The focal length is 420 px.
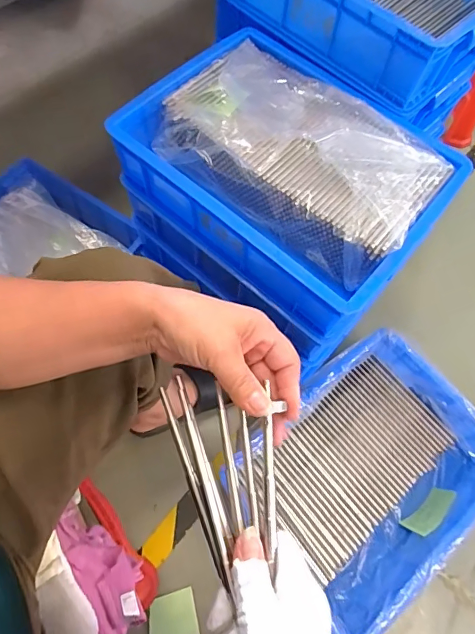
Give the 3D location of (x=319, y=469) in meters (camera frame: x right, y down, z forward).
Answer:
(0.144, 0.264, 0.772)

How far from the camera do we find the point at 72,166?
1.070 metres

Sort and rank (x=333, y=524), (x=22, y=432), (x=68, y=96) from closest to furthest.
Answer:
(x=22, y=432) → (x=333, y=524) → (x=68, y=96)

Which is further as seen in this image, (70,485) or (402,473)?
(402,473)

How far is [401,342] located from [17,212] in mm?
755

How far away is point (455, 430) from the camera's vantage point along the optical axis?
2.562 feet

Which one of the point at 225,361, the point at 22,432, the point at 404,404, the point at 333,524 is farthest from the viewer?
the point at 404,404

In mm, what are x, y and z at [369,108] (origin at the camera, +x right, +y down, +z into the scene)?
(179, -284, 554)

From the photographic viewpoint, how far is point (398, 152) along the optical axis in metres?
0.523

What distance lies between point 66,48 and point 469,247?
1.444 m

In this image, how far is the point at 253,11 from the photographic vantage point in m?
0.643

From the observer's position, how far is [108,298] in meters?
0.320

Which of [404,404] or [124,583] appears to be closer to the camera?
[124,583]

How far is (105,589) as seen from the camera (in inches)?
19.86

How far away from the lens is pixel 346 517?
742 millimetres

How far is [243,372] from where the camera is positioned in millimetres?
315

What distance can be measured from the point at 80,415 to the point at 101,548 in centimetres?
22.2

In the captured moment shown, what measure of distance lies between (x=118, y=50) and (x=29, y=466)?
1.172 m

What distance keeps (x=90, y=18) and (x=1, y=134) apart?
0.592m

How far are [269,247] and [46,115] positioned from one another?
35.27 inches

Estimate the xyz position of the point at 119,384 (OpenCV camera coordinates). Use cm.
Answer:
(-11.3, 6.2, 41.1)

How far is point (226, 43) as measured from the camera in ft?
2.012
